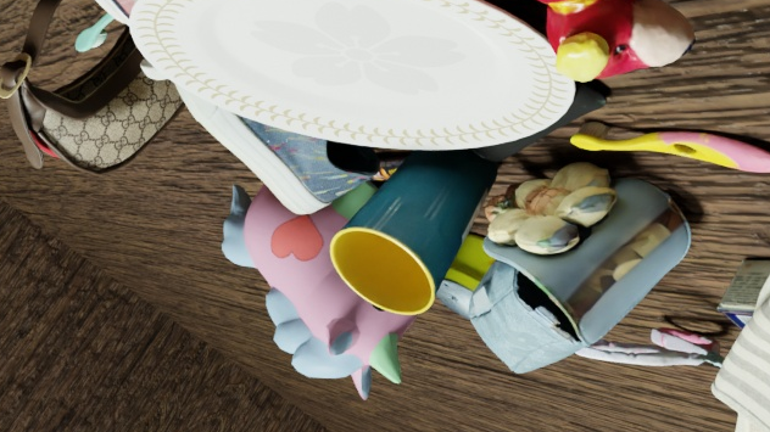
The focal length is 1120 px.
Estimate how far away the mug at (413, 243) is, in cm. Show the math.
Edges: (464, 151), (382, 310)
Actual size across the view ≈ 12.2 cm
Apparent size = √((464 - 382)² + (310 - 151)²) = 179 px
Depth = focal length × actual size / apparent size = 1120 × 12.2 / 179 = 76.3 cm
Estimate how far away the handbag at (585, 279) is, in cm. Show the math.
Edges: (471, 324), (689, 224)
Actual size across the view ≈ 15.9 cm
Apparent size = √((689 - 471)² + (324 - 224)²) = 240 px
Depth = focal length × actual size / apparent size = 1120 × 15.9 / 240 = 74.2 cm
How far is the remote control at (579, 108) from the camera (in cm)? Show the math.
Edges: (478, 156), (605, 86)
Actual size across the view ≈ 8.9 cm
Apparent size = √((605 - 478)² + (156 - 86)²) = 145 px
Depth = focal length × actual size / apparent size = 1120 × 8.9 / 145 = 68.7 cm
